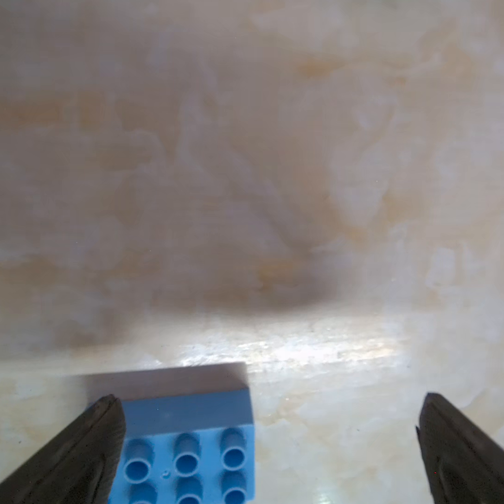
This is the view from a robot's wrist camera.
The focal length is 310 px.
[request] The gripper must shift which way to line up with the brick at (x=189, y=455), left or right? Answer in a sentence.
[reply] Compared with the jaws, the brick at (x=189, y=455) is off to the left.
[request] My hand camera: how far up or down to the brick at (x=189, y=455) from my aim in cm? Answer in a sentence.
[reply] On the wrist cam picture, the brick at (x=189, y=455) is away from where the fingers aim, vertically, by 2.6 cm down.
